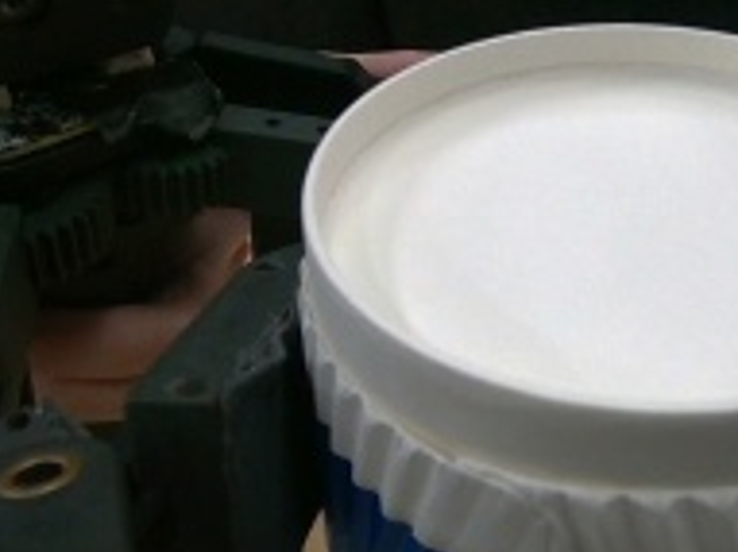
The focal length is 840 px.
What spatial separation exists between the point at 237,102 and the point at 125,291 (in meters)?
0.046

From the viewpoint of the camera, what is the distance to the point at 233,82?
0.185 metres

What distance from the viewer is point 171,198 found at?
0.170 meters

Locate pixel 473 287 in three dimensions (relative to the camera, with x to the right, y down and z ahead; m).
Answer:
(0.008, 0.001, 0.067)

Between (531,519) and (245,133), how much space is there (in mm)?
124

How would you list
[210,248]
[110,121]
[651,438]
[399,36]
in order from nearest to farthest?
[651,438], [110,121], [210,248], [399,36]

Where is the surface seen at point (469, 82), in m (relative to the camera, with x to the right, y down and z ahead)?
(0.011, -0.021, 0.089)

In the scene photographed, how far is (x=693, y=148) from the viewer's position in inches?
3.01

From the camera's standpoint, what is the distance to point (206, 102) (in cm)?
16.9

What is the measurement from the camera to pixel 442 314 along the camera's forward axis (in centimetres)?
6.6

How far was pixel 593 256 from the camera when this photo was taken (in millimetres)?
68

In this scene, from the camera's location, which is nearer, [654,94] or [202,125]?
[654,94]

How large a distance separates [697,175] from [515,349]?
0.027 metres

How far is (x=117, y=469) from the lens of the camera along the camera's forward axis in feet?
0.224

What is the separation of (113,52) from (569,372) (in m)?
0.126

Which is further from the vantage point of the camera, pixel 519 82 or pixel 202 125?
pixel 202 125

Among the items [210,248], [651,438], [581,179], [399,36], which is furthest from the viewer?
[399,36]

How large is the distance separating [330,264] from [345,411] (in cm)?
1.1

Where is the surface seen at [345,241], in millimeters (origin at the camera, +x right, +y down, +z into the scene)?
(-2, -3, 73)

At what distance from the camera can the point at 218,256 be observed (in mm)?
193

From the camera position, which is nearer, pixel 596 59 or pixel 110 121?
pixel 596 59

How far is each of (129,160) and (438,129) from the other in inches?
3.69

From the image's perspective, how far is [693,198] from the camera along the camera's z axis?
71 mm
